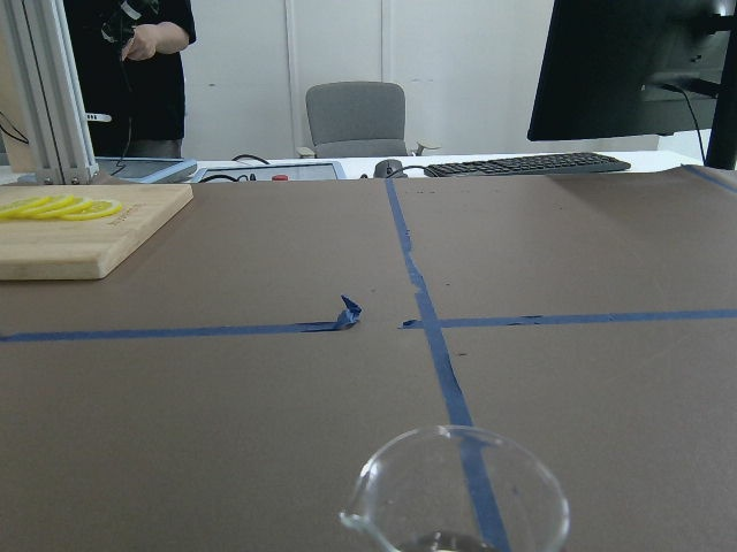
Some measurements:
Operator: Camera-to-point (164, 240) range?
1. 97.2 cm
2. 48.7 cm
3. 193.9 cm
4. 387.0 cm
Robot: 2
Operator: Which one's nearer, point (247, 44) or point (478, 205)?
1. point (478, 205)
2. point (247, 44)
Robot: 1
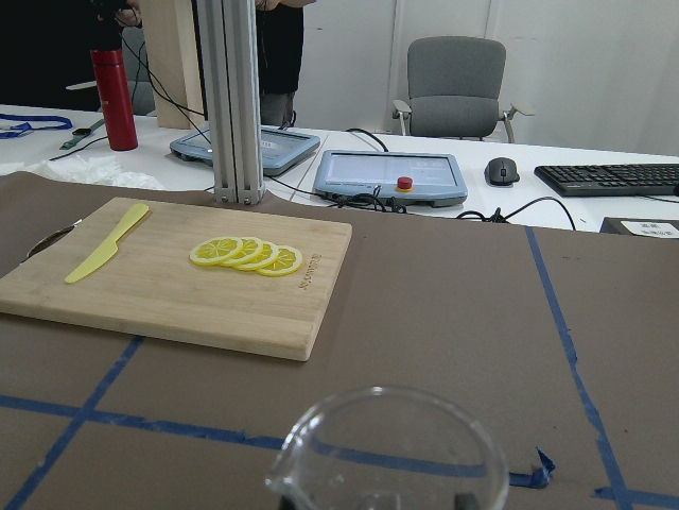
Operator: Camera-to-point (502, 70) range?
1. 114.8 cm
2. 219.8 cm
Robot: 2
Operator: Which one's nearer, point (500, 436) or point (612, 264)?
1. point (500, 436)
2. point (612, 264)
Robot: 1
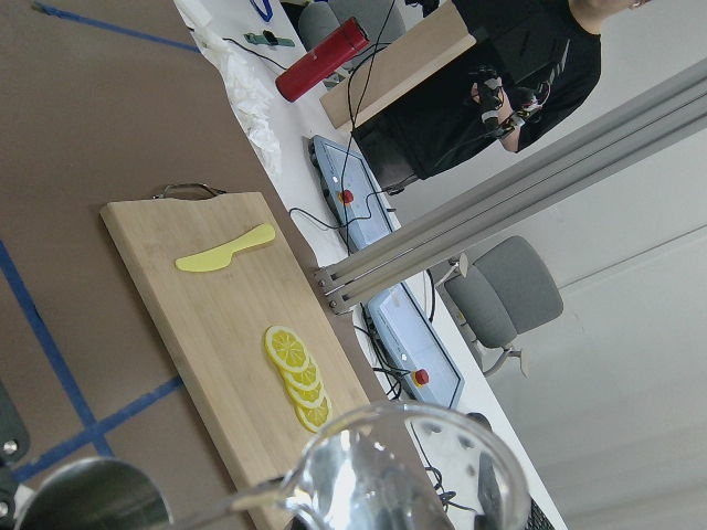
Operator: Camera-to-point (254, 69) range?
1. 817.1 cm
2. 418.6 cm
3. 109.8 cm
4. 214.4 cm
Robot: 3
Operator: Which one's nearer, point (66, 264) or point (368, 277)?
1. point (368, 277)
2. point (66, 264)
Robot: 2
